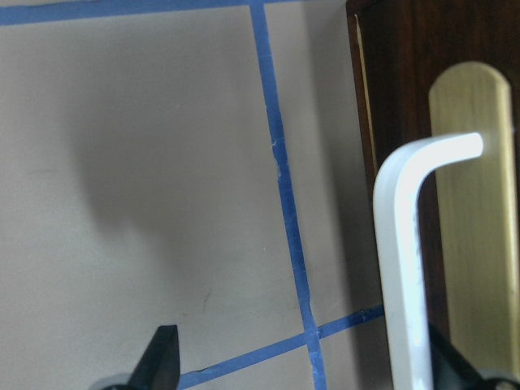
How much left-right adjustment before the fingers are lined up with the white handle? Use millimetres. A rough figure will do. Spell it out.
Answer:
Right: forty millimetres
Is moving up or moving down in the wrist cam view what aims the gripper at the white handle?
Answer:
Up
